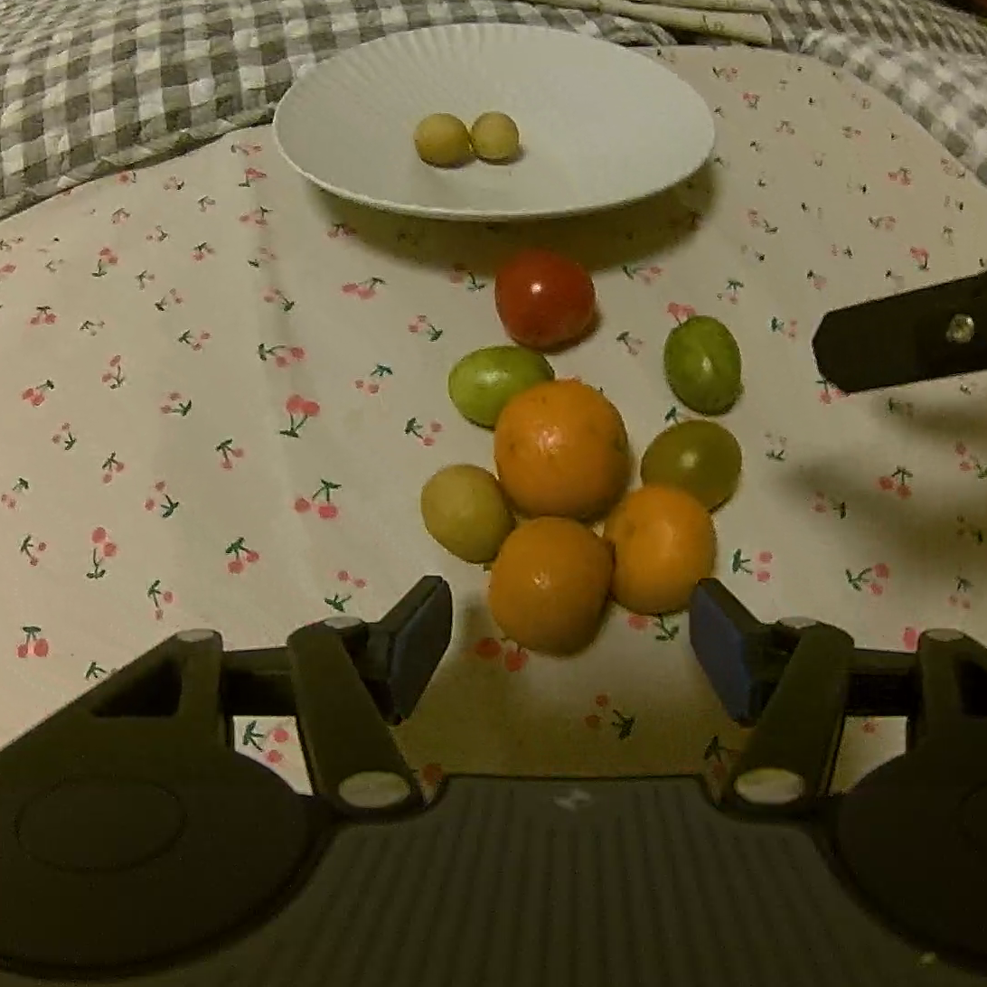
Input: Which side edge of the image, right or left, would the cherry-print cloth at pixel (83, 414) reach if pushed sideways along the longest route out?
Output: right
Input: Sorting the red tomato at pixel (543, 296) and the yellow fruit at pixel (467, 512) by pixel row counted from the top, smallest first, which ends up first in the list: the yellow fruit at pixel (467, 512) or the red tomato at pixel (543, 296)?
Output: the red tomato
